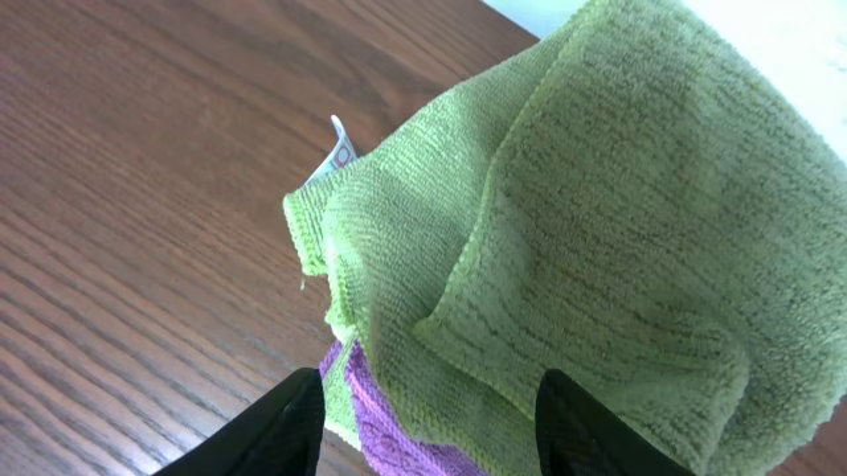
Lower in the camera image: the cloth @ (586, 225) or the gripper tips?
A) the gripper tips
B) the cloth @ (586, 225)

A)

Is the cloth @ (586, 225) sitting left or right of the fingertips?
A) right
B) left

A)

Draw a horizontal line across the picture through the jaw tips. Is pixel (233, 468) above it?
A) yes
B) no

B)

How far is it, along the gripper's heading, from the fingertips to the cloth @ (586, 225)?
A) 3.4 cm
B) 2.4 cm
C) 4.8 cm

C)

